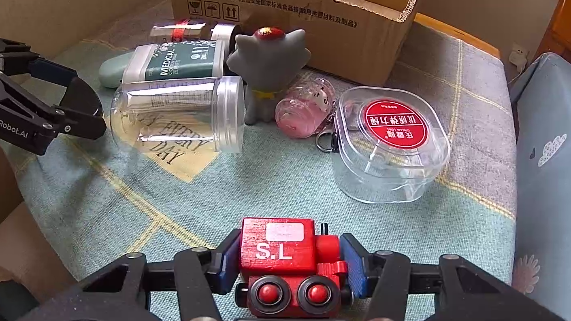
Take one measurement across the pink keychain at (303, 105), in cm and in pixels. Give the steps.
Actual size ≈ 3.5 cm
Edges: (287, 92), (324, 121)
Apparent size = √((324 − 287)² + (121 − 92)²) = 47 px
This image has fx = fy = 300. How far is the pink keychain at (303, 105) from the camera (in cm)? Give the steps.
Distance from the camera = focal length × actual size ÷ apparent size = 300 × 3.5 ÷ 47 = 22.3 cm
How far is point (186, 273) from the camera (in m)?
0.08
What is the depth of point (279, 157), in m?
0.21
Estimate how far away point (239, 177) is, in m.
0.20
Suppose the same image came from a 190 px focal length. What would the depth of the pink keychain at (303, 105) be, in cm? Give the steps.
Distance from the camera = focal length × actual size ÷ apparent size = 190 × 3.5 ÷ 47 = 14.1 cm
